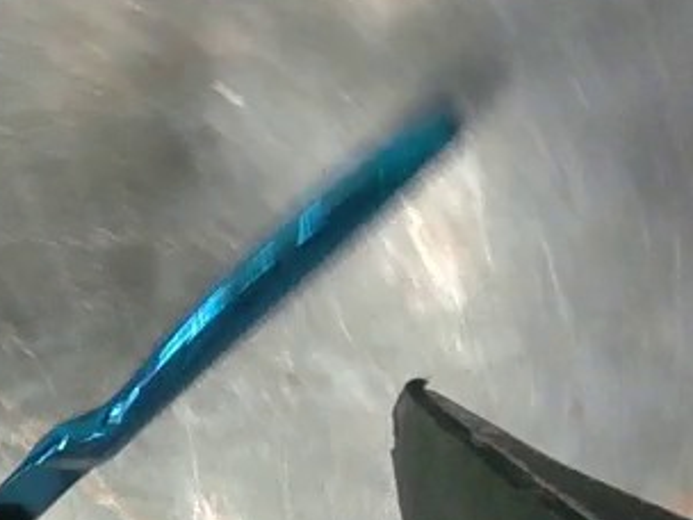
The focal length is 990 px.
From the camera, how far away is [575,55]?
0.608 ft

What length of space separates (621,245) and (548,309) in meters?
0.019

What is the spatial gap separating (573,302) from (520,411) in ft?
0.093

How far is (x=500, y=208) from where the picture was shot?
0.661 ft

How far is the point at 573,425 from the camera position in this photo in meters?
0.215

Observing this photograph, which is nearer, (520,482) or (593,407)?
(520,482)

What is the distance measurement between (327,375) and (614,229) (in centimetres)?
7.2

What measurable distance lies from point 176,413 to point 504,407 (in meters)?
0.086

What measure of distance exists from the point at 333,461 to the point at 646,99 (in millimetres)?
110

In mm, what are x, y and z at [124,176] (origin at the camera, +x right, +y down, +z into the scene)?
(-53, -20, 233)

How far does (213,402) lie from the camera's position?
9.85 inches

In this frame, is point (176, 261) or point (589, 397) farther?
point (176, 261)

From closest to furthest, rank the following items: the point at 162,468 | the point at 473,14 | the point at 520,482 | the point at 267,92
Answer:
the point at 520,482, the point at 473,14, the point at 267,92, the point at 162,468

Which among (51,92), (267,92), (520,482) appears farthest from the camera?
(51,92)

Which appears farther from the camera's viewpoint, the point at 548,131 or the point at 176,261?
the point at 176,261

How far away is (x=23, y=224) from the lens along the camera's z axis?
25.1cm

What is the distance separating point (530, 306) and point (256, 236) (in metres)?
0.060

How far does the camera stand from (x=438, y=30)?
19.2cm

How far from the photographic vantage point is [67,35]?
223mm

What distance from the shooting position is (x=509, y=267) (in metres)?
0.205

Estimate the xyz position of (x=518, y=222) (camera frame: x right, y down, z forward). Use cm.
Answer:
(3.1, -0.7, 20.1)

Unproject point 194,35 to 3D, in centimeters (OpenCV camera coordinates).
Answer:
(-3.3, -4.8, 21.0)

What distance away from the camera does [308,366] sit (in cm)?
23.4
